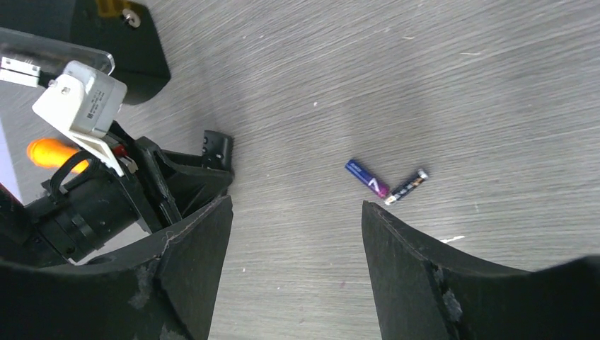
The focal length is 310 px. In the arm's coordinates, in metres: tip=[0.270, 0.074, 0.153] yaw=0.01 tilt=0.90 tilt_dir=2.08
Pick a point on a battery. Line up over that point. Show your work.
Battery: at (378, 187)
Going straight down, the gripper lands at: (379, 174)
Offset right in the picture: about 0.001 m
Offset up in the picture: about -0.010 m
Picture right, in the arm's axes = (cos(yaw), sin(yaw)) = (cos(0.01), sin(0.01)) = (1.000, 0.010)
Picture up, in the arm's axes = (-sin(yaw), cos(yaw)) = (-0.010, 1.000)
Move = offset right * picture right + offset up * picture up = 0.001 * (1.000, 0.010) + (-0.010) * (-0.010, 1.000) = (0.001, -0.010) m
Target = tip + move = (0.270, 0.074) + (0.001, -0.010) = (0.271, 0.064) m
Distance to move = sqrt(0.001^2 + (-0.010)^2) = 0.010 m
Lined up before moving (within 0.02 m)? 0.010 < 0.02, so yes
